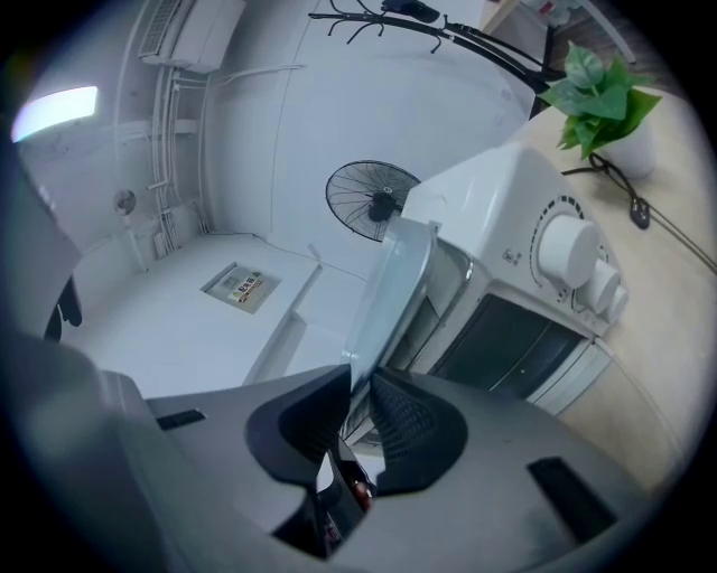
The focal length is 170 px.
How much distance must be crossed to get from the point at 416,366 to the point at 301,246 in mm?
1884

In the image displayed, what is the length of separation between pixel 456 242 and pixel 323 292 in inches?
60.35

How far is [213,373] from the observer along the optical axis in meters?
0.72

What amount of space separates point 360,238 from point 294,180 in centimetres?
87.0

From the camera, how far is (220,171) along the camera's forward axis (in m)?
1.37

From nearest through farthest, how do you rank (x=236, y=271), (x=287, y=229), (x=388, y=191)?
1. (x=388, y=191)
2. (x=236, y=271)
3. (x=287, y=229)

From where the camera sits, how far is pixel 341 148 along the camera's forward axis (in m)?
1.22

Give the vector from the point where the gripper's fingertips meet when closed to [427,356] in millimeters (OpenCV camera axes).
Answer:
(58, 3, 7)

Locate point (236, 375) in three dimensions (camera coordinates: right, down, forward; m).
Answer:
(-0.692, 0.541, 0.766)

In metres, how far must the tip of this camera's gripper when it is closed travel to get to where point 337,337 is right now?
1.32

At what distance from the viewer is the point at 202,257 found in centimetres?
137.8

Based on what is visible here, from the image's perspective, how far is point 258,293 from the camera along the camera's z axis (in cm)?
131.1

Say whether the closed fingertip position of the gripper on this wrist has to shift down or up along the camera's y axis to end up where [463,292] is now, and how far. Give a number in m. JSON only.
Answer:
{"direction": "up", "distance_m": 0.047}

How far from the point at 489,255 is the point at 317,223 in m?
1.75

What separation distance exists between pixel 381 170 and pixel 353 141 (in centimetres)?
50.6

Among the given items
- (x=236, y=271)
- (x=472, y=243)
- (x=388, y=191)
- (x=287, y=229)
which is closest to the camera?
(x=472, y=243)

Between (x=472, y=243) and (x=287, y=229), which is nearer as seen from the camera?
(x=472, y=243)

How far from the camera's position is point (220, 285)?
125.5 centimetres

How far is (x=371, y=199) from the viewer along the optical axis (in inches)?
43.67

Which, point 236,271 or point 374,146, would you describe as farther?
point 236,271

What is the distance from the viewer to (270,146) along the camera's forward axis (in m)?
1.24

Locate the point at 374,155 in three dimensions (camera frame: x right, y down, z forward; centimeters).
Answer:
(13.8, -105.9, 122.0)

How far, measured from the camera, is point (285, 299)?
4.272 ft

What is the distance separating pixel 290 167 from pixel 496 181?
179.2 cm

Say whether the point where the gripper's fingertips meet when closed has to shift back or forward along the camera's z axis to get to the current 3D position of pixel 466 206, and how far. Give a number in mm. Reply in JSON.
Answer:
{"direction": "back", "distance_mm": 23}

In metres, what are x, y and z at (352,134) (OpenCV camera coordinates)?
(-0.049, -1.215, 1.141)

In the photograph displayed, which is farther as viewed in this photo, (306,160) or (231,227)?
(231,227)
